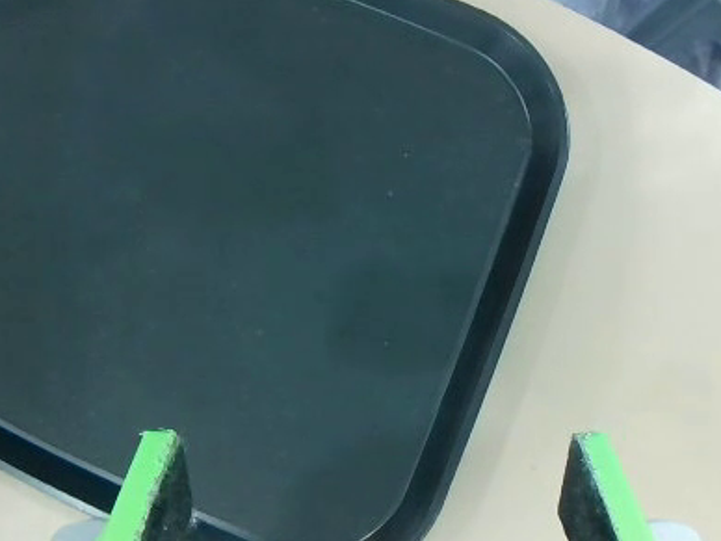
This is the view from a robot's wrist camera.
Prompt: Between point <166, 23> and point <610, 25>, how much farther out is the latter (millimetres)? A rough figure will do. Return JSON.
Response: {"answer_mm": 852}

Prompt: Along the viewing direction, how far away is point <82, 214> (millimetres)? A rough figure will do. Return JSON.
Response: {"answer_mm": 280}

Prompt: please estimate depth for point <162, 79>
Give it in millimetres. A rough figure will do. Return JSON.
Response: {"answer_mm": 288}

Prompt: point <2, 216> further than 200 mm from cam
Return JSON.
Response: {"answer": true}

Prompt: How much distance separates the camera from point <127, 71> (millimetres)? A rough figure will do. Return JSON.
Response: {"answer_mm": 287}

